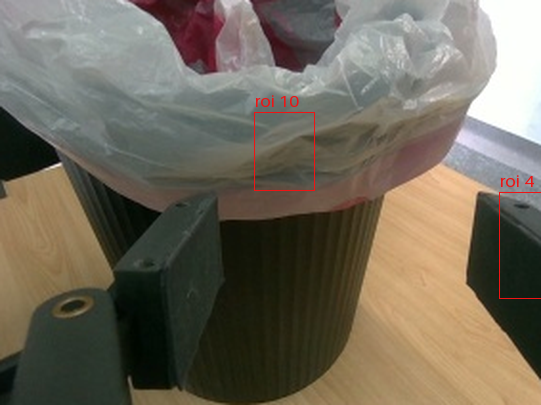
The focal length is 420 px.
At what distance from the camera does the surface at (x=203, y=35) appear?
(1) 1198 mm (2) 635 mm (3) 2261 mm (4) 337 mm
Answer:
4
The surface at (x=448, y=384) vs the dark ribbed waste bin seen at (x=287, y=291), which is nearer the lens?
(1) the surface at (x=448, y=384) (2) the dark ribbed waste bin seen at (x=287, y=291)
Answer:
2
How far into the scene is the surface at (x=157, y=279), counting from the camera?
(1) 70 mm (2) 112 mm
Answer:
1
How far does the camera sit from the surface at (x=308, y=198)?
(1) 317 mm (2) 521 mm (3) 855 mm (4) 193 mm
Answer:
4
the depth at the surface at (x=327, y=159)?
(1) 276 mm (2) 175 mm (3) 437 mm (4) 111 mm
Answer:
2
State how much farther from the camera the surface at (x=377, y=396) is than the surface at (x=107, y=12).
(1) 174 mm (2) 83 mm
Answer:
1
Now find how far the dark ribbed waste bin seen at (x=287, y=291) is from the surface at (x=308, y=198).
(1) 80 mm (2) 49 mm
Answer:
1
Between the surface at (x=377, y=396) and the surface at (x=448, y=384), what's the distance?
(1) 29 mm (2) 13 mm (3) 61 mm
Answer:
3
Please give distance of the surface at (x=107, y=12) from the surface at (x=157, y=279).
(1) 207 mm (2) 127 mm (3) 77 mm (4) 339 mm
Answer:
2
